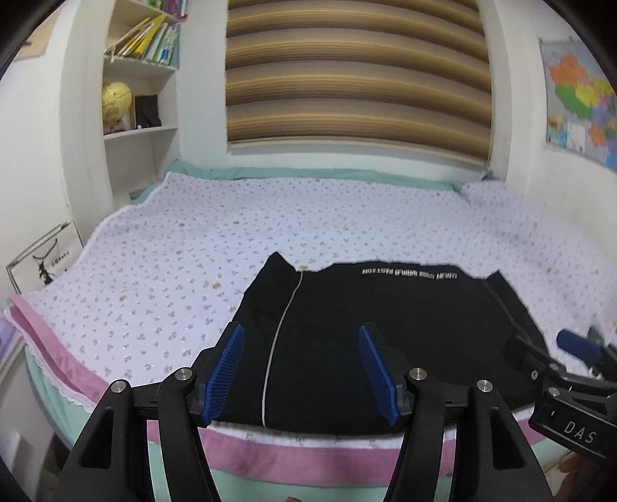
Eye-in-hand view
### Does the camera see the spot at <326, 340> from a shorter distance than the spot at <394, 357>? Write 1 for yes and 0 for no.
0

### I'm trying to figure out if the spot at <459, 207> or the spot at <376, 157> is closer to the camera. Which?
the spot at <459, 207>

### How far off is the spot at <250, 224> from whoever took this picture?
approx. 29.1 in

